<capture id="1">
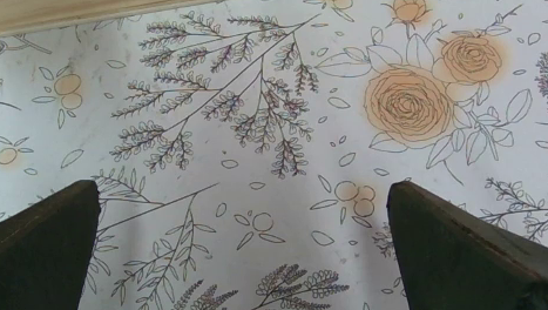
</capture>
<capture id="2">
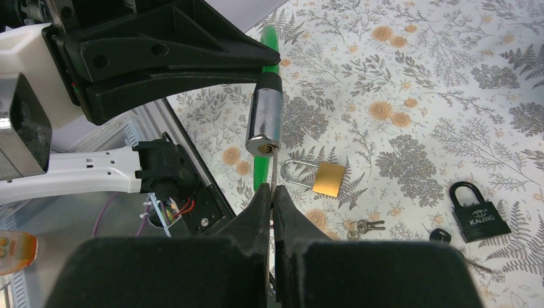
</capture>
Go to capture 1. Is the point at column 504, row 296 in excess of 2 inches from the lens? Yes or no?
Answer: Yes
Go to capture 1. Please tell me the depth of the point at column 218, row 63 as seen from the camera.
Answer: The point at column 218, row 63 sits about 9.4 inches away.
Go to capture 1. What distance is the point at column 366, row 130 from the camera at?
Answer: Close to 8.9 inches.
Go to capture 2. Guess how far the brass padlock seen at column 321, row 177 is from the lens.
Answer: I'd say 19.2 inches.
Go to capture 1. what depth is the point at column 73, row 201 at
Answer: Somewhere near 4.9 inches.
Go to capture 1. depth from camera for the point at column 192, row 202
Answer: Approximately 8.2 inches.
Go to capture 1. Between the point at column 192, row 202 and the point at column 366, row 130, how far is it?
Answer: That's roughly 3.2 inches.
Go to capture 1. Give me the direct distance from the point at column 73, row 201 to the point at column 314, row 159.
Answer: Around 4.5 inches, point to point.
